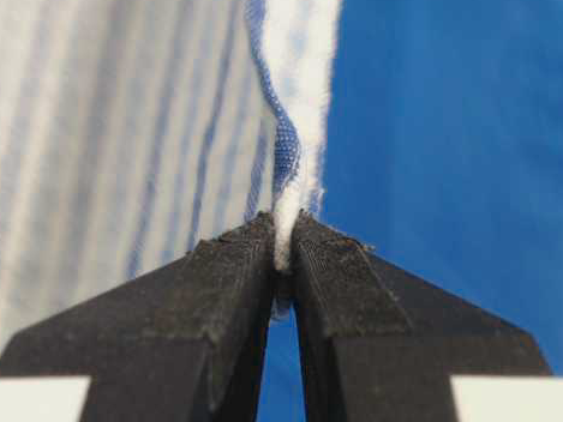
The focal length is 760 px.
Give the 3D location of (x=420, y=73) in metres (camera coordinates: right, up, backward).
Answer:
(0.048, 0.047, -0.264)

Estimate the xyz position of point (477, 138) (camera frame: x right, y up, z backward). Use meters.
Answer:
(0.066, 0.024, -0.257)

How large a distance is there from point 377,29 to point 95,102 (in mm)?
101

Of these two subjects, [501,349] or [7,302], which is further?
[7,302]

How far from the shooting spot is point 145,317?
9.8cm

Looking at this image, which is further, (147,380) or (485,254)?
(485,254)

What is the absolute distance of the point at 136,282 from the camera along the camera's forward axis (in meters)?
0.115

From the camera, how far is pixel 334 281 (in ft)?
0.373

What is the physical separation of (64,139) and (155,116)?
0.103ft

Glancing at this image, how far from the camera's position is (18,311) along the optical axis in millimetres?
238

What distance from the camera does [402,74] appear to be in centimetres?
26.4

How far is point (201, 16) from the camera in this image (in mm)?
270

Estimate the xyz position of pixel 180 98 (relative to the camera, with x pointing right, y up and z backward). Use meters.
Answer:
(-0.035, 0.038, -0.261)

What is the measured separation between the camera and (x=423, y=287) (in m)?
0.113

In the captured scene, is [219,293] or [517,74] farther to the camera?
[517,74]

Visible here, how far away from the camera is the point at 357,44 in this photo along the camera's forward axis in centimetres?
26.6

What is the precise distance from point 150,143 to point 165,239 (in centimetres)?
3.4

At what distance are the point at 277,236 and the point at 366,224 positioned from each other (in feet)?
0.351

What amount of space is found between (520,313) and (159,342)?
6.94 inches

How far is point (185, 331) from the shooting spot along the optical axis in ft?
0.291
